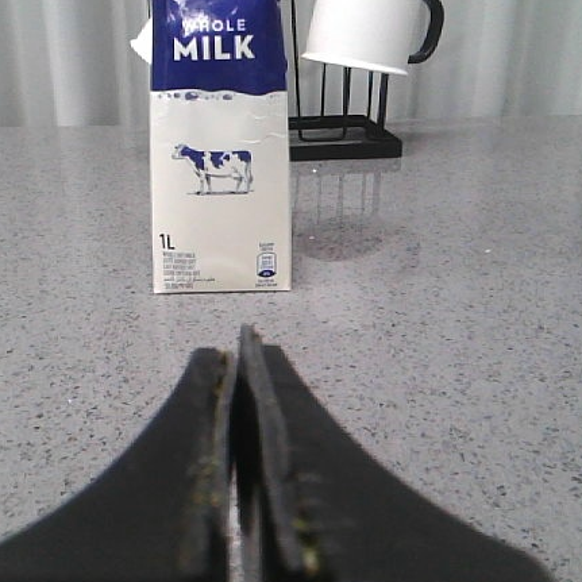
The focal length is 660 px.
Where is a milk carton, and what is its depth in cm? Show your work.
Location: (220, 97)
Edges: (150, 118), (286, 115)
Size in the image = sqrt((286 - 150)^2 + (118 - 115)^2) = 136 px
Real size ≈ 6.5 cm
Distance = focal length * real size / size in the image = 660 * 6.5 / 136 = 31.5 cm
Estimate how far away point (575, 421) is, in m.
0.25
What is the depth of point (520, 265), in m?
0.39
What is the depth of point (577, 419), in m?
0.26
